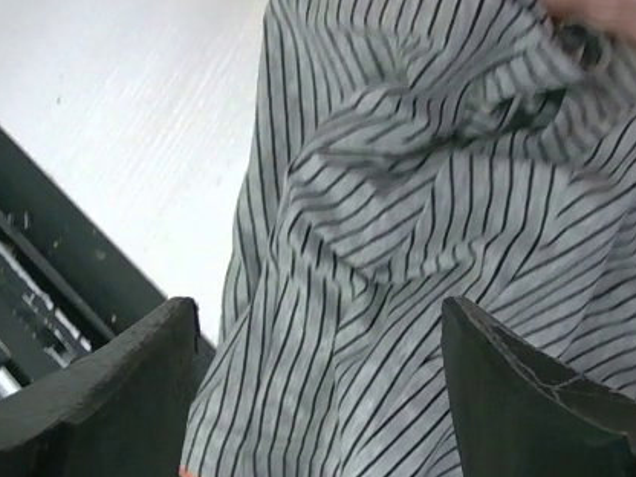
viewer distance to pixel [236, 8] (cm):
28.9
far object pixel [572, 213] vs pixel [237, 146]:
pixel [237, 146]
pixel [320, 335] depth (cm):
25.9
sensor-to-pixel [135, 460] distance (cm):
10.2
